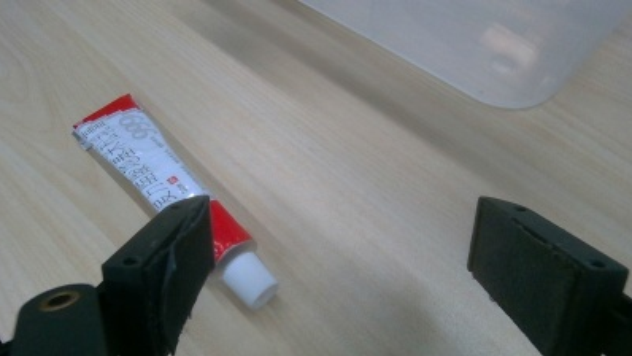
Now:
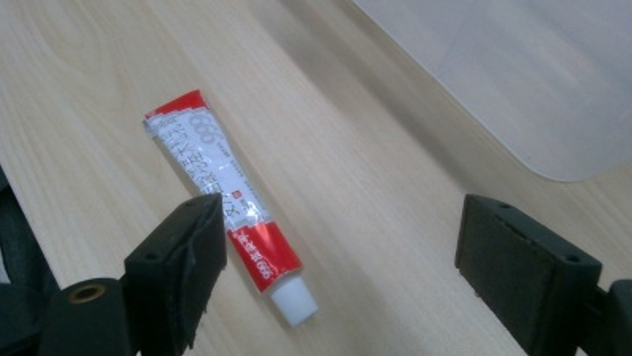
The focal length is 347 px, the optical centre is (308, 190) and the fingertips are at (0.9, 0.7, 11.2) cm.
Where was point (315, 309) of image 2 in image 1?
[273, 283]
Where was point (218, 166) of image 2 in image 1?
[151, 157]
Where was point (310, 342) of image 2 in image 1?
[281, 329]
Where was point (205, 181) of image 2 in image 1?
[138, 174]
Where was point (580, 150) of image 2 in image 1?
[531, 74]
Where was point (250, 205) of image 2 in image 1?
[188, 189]
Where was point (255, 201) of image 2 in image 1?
[193, 183]
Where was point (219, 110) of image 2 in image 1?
[152, 109]
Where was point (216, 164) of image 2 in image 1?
[149, 156]
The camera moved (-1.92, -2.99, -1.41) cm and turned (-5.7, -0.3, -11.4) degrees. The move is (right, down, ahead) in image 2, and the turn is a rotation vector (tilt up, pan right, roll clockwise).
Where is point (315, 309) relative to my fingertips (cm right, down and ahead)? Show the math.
Match in image 1: (273, 283)
Lens distortion: small
With the camera's turn undone = (273, 283) rotated by (5.7, 0.3, 11.4) degrees = (262, 239)
Parallax in y = 239 - 309 = -70 px
Pixels from centre = 239 - 190 = 49 px
Depth = (focal length * move down - pixels from centre * move ahead) / parallax = (347 * (-2.99) - 49 * (-1.41)) / (-70) = (-1037.53 - (-69.09)) / (-70) = -968.44 / (-70) = 13.8 cm
Right of the camera = (x - centre x) * depth / focal length = (315 - 308) * 13.8 / 347 = 0.3 cm
Down from the camera = (y - centre y) * depth / focal length = (309 - 190) * 13.8 / 347 = 4.7 cm
Offset = (right, down, depth) - fingertips = (0.3, 4.7, 13.8) - (0.9, 0.7, 11.2) = (-0.6, 4.0, 2.6) cm
Between the fingers? no
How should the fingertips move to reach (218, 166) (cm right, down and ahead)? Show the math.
Match in image 1: (151, 157)
Lens distortion: small
With the camera's turn undone = (151, 157) rotated by (5.7, 0.3, 11.4) degrees = (163, 91)
Parallax in y = 91 - 166 = -75 px
Pixels from centre = 91 - 190 = -99 px
Depth = (focal length * move down - pixels from centre * move ahead) / parallax = (347 * (-2.99) - (-99) * (-1.41)) / (-75) = (-1037.53 - 139.59) / (-75) = -1177.12 / (-75) = 15.7 cm
Right of the camera = (x - centre x) * depth / focal length = (218 - 308) * 15.7 / 347 = -4.1 cm
Down from the camera = (y - centre y) * depth / focal length = (166 - 190) * 15.7 / 347 = -1.1 cm
Offset = (right, down, depth) - fingertips = (-4.1, -1.1, 15.7) - (0.9, 0.7, 11.2) = (-5.0, -1.8, 4.5) cm
Between the fingers? no
